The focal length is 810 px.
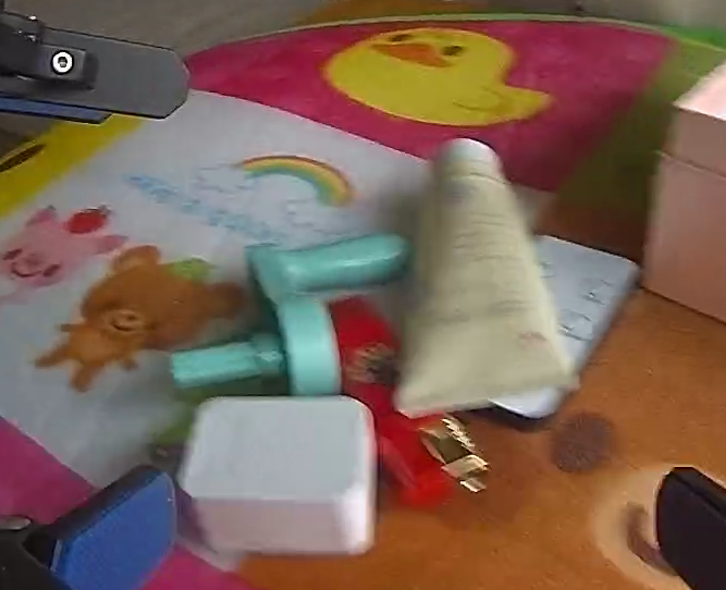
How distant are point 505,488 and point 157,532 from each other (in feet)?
0.359

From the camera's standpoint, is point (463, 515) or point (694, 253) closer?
point (463, 515)

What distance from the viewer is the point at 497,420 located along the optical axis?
221 millimetres

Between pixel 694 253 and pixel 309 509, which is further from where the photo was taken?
pixel 694 253

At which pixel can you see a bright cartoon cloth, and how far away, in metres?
(10,246), 0.306 metres

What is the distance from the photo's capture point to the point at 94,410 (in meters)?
0.232

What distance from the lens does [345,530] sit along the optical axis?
7.25 inches

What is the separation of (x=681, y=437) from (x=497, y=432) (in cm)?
5.2

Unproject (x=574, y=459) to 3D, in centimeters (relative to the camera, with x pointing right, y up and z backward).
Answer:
(5.6, -4.4, -20.8)

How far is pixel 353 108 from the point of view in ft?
1.256

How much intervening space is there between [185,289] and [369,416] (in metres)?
0.104

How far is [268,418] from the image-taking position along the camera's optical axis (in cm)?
20.0

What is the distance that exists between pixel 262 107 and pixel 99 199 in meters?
0.099

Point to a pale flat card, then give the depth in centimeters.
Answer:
(581,290), 25.5 centimeters

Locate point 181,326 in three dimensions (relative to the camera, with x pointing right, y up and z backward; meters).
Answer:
(-0.059, -0.010, -0.262)

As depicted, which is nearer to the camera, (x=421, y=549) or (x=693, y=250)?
(x=421, y=549)

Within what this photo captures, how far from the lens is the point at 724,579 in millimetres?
103

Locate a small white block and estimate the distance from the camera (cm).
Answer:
[282,475], 18.5 cm

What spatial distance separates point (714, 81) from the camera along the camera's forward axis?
0.787ft

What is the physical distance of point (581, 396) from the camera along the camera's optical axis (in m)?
0.226

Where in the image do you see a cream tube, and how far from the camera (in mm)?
(478, 290), 230 mm
